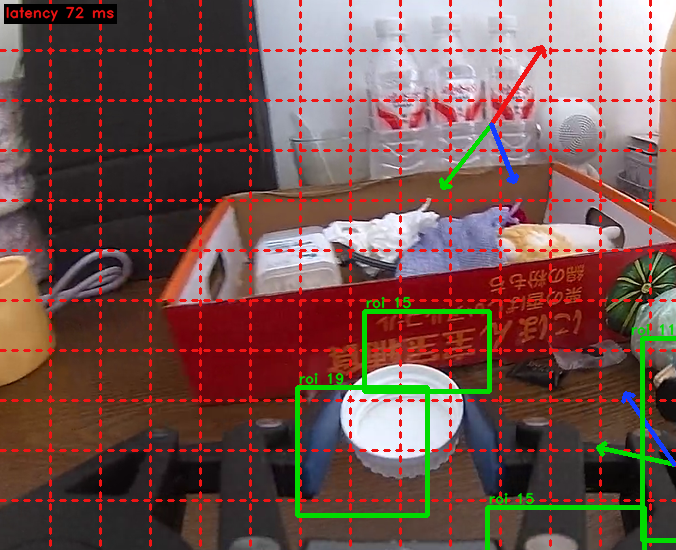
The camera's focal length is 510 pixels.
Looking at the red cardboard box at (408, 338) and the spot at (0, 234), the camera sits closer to the red cardboard box at (408, 338).
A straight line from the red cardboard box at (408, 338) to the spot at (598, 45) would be 50.3 centimetres long.
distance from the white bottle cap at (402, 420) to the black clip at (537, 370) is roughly 16.9 centimetres
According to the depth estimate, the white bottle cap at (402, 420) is 14.2 centimetres from the camera.
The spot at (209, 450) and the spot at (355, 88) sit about 52.5 centimetres from each other.
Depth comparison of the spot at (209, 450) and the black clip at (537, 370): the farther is the black clip at (537, 370).
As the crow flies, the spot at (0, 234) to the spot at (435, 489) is 54.2 centimetres.
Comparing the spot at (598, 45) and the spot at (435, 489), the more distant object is the spot at (598, 45).
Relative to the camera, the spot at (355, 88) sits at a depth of 56.0 centimetres.
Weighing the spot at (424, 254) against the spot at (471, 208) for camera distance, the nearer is the spot at (424, 254).
